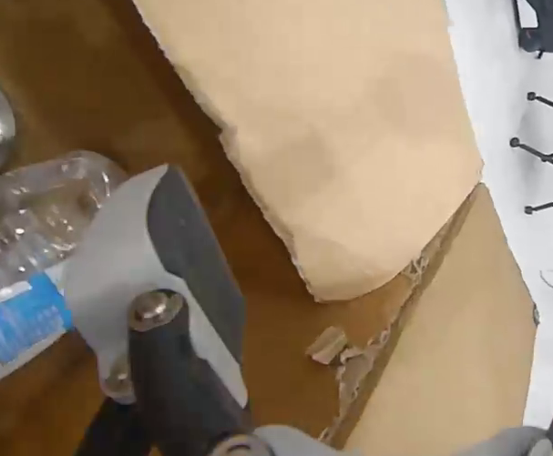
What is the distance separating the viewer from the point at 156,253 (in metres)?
0.095

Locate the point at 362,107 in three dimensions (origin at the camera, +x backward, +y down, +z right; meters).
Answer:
(-0.164, -0.047, 0.032)

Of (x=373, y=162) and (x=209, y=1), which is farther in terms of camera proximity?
(x=373, y=162)

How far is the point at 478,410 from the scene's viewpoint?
20.8cm

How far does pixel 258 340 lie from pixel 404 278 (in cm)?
7.0

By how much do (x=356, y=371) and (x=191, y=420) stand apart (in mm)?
104

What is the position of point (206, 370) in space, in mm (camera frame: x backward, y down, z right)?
(-86, 25, -12)

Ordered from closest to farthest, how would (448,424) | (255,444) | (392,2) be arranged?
(255,444) < (392,2) < (448,424)

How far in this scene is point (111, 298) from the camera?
9.3cm

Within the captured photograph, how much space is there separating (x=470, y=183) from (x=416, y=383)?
103mm

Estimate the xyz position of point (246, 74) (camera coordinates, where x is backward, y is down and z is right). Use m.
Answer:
(-0.140, -0.049, -0.010)

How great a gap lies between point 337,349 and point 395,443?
4.2 cm

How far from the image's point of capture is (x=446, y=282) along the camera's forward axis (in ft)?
0.653

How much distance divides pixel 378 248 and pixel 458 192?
57 mm

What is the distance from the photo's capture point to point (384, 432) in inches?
6.50

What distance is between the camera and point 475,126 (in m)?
2.043

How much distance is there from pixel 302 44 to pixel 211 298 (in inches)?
3.48

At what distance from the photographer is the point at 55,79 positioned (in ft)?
0.761

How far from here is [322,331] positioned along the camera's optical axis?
0.626 ft

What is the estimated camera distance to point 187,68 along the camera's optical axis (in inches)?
5.26

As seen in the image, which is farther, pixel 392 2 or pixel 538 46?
pixel 538 46

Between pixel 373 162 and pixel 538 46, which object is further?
pixel 538 46

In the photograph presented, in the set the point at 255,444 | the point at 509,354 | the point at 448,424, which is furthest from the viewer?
the point at 509,354
